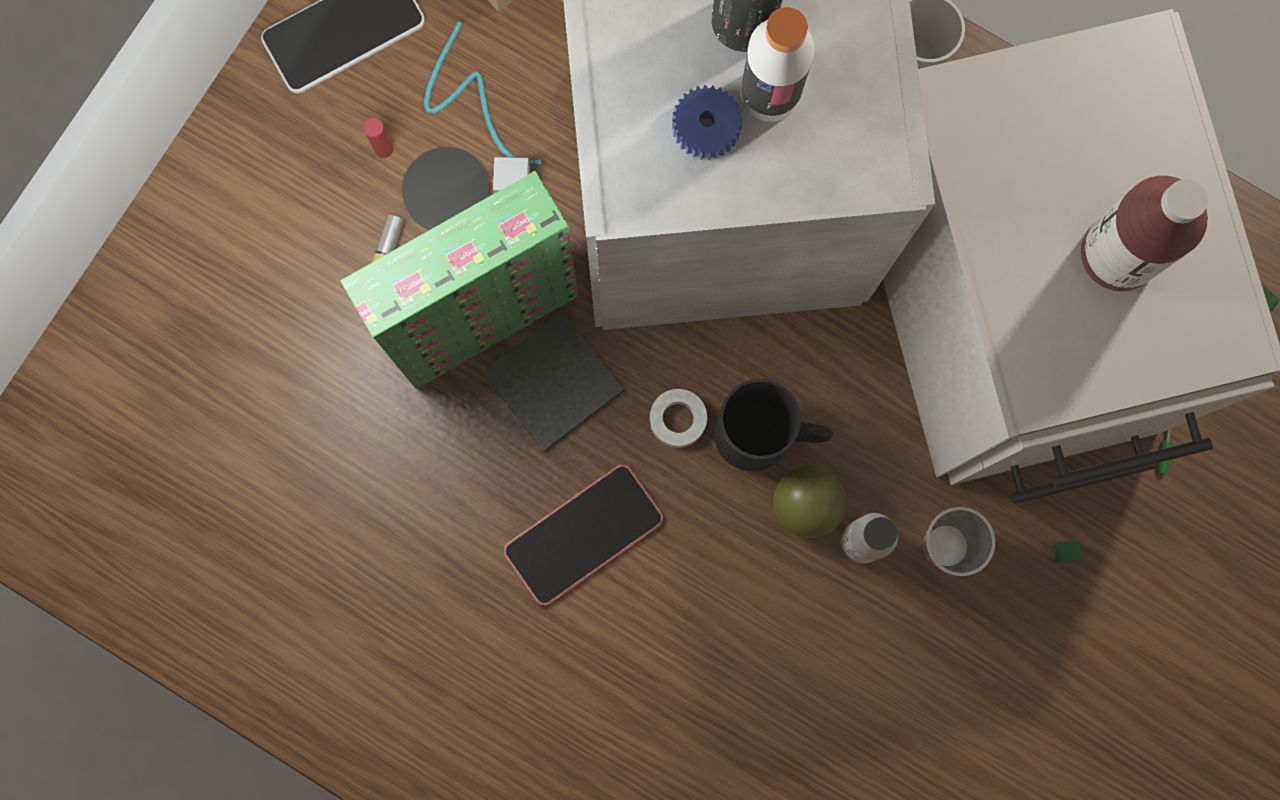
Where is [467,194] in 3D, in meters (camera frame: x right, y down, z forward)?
(-0.178, -0.212, 1.747)

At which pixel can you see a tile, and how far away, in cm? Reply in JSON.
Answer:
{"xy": [552, 381], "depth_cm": 171.4}

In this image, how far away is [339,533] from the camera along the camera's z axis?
170.0 cm

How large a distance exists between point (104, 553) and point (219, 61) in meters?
0.52

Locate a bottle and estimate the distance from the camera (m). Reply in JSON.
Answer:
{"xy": [869, 538], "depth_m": 1.573}

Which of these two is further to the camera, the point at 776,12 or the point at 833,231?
the point at 833,231

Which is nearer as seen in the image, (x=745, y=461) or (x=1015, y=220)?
(x=1015, y=220)

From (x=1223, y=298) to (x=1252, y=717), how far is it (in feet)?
1.64

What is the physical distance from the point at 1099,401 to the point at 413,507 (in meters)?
0.69

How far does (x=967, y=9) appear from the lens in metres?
2.47

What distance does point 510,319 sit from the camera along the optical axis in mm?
1661

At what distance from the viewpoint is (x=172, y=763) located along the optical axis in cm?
230.4

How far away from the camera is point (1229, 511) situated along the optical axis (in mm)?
1709

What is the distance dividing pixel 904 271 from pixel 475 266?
43.7cm

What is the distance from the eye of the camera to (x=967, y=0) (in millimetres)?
2469

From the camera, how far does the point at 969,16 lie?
2.47 meters

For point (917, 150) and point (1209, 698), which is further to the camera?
point (1209, 698)

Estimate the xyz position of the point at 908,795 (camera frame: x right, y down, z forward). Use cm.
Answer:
(26.4, 38.9, 166.6)

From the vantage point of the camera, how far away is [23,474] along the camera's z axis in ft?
5.60
